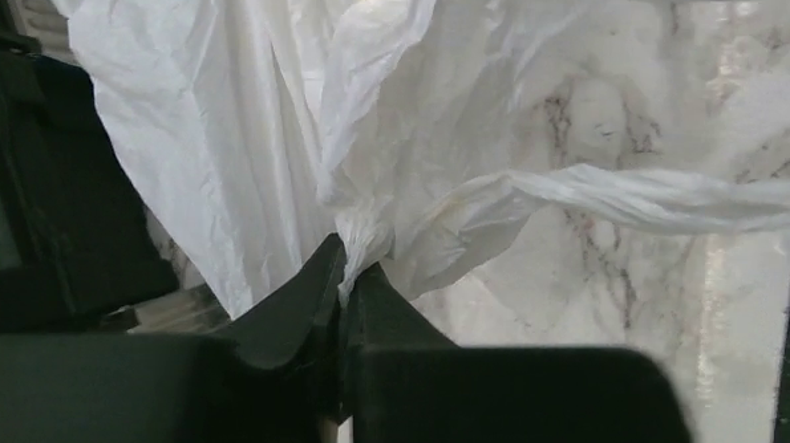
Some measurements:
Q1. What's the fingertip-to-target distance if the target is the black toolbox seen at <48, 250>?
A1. 7.3 inches

